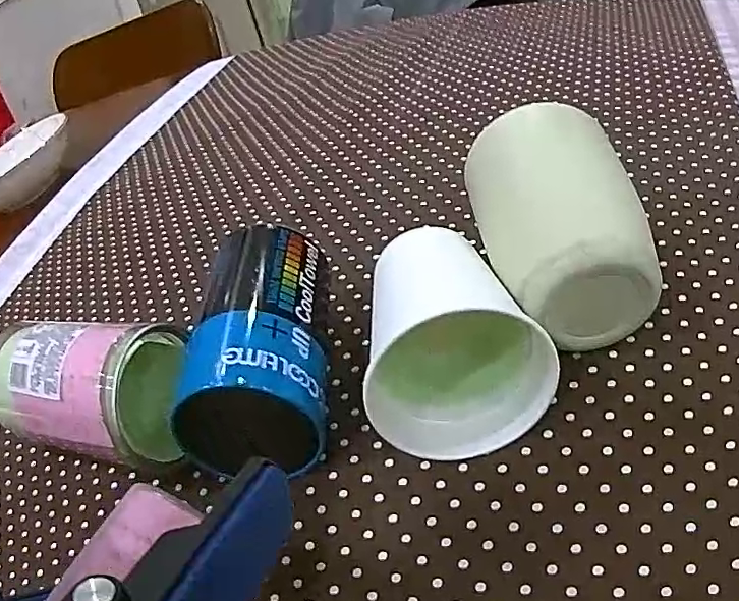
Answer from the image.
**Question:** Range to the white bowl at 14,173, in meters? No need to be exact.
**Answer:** 0.64

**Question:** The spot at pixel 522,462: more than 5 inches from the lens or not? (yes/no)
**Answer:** Yes

